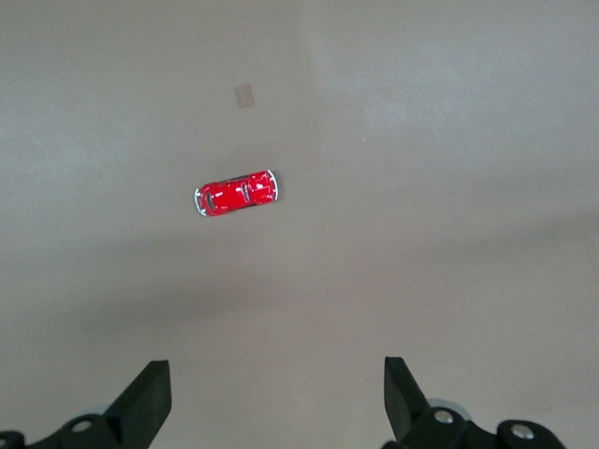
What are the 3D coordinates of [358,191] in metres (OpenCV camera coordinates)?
(0.083, -0.055, 0.532)

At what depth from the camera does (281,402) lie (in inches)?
23.31

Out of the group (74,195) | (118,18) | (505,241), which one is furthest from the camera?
(505,241)

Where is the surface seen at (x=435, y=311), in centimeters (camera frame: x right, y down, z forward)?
(21.0, 13.0, 57.1)

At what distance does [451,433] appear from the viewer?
9.6cm

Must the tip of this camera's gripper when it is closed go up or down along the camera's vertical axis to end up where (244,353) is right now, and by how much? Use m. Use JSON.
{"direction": "down", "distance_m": 0.135}

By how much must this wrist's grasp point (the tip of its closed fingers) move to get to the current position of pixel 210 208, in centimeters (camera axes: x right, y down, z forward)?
(-12.1, -9.1, 35.1)

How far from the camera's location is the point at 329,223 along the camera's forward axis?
53.9 cm

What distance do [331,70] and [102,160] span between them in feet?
1.137

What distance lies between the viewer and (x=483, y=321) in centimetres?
57.6

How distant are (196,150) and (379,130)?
0.262 meters

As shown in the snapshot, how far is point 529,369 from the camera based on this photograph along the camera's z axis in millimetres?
595

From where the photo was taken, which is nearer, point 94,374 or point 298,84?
point 298,84

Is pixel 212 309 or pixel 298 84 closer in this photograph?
pixel 298 84

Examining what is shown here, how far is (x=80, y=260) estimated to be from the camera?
53.7 centimetres

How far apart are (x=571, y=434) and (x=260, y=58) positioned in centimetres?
79.5

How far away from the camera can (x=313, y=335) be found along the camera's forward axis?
57.2 cm

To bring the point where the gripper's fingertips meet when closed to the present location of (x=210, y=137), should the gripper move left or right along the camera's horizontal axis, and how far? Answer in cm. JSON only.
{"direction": "left", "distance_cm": 12.0}

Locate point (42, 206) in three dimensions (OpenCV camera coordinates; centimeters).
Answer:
(-37.6, -3.2, 52.0)

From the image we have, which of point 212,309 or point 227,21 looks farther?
point 212,309

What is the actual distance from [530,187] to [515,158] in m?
0.051

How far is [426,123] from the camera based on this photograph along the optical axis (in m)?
0.517

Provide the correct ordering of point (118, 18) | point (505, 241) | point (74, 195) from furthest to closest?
point (505, 241) > point (74, 195) > point (118, 18)

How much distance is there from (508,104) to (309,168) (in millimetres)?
300

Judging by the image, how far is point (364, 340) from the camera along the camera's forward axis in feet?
1.890

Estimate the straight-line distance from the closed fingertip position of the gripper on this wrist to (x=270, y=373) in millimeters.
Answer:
453

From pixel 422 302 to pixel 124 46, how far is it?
56.6 cm
